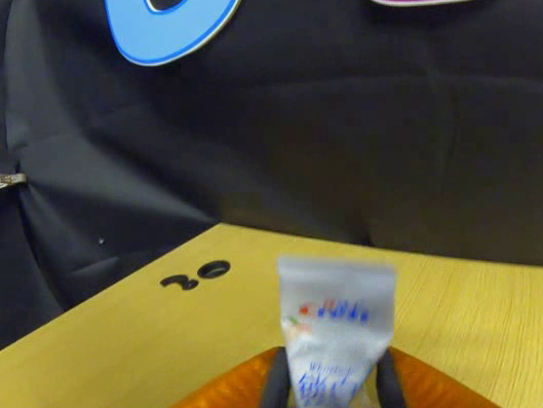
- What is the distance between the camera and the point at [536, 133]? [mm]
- Roughly 214 mm from the viewpoint.
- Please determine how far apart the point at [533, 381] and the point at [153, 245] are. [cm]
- Estimated: 69.0 cm.
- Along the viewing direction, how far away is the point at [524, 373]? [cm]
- Its depth is about 17.0 cm.
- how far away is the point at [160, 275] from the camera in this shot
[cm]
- The point at [160, 275] sits about 48.5 cm away.
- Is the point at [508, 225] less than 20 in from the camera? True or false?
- true
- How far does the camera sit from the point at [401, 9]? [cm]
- I'd estimate 22.2 cm.
